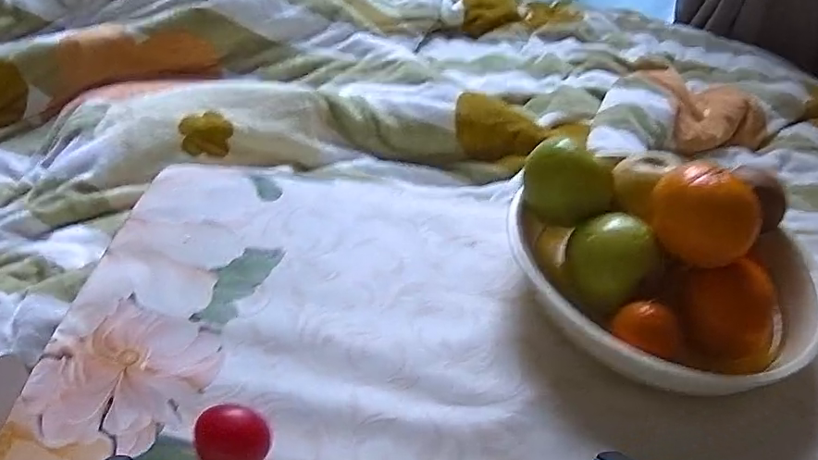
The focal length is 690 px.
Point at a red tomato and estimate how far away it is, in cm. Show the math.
Position in the image: (231, 436)
Opposite edges: (193, 438), (270, 438)
Size in the image = 270 - 193 = 77 px
Real size ≈ 3.1 cm
Distance = focal length × real size / size in the image = 690 × 3.1 / 77 = 27.8 cm
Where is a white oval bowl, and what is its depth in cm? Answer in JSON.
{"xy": [781, 253], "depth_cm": 36.1}
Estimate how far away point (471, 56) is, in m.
1.000
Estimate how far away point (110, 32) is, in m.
0.825
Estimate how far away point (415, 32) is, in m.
1.025
